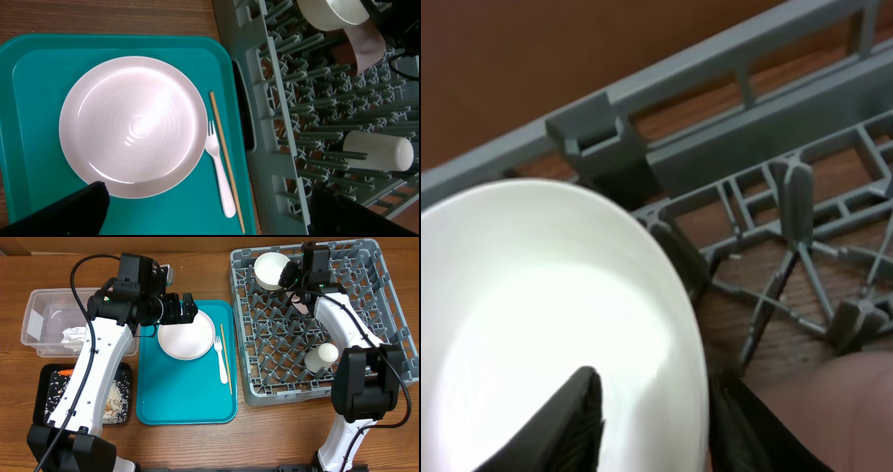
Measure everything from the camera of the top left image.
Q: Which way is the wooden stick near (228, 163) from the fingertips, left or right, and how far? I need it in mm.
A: 29 right
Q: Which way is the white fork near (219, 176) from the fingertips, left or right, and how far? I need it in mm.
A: 15 right
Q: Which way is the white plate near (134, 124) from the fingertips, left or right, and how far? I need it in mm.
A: 103 left
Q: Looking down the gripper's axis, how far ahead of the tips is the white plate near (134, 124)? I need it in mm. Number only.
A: 186
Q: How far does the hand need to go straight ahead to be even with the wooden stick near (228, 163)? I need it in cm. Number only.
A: 20.5
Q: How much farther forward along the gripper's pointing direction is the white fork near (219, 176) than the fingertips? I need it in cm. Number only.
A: 18.7
